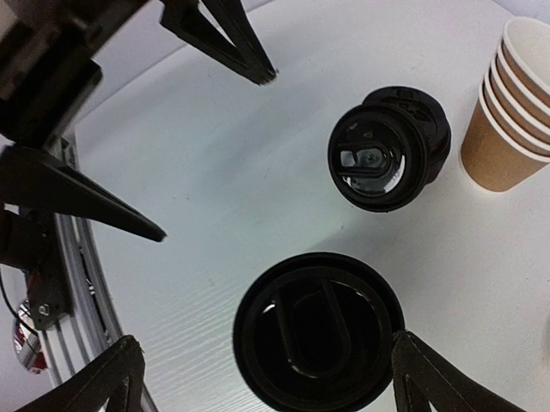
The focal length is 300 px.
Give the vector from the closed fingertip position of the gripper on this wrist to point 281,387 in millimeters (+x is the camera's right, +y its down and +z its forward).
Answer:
(7, 33, 28)

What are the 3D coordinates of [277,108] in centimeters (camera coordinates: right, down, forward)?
(0.9, -10.6, 30.9)

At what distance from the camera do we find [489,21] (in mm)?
298

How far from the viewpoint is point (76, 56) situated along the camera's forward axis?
104 millimetres

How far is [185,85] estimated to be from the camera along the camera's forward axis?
359 millimetres

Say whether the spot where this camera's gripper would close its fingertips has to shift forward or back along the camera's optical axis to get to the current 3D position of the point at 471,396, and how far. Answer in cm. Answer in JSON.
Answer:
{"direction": "back", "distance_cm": 4.2}

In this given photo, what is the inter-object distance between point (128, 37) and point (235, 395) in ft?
1.483

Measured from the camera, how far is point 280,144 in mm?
290

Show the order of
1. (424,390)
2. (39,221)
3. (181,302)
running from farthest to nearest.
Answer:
1. (39,221)
2. (181,302)
3. (424,390)

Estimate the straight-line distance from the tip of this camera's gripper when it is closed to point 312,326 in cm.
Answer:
4.4

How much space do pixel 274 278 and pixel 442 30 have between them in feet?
1.304

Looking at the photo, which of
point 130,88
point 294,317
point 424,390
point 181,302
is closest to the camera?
point 424,390

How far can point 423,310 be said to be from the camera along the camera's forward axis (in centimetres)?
20.6

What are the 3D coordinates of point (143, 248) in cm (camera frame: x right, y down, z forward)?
(-12.9, 4.3, 28.2)

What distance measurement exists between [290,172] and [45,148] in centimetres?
20.7

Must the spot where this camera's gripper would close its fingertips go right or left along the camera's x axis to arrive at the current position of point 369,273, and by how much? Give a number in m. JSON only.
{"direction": "right", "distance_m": 0.050}

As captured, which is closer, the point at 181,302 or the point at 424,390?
the point at 424,390

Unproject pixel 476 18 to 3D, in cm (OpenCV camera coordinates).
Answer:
(31.3, -28.4, 30.5)

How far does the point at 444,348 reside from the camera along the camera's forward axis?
0.190 m

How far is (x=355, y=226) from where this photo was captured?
9.62 inches

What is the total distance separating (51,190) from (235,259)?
18.5 cm

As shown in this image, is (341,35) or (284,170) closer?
(284,170)

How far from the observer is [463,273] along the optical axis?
20.7cm

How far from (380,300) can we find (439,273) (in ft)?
0.402

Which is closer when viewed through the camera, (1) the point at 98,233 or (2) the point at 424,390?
(2) the point at 424,390

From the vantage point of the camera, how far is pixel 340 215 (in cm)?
25.0

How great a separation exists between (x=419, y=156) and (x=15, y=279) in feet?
1.657
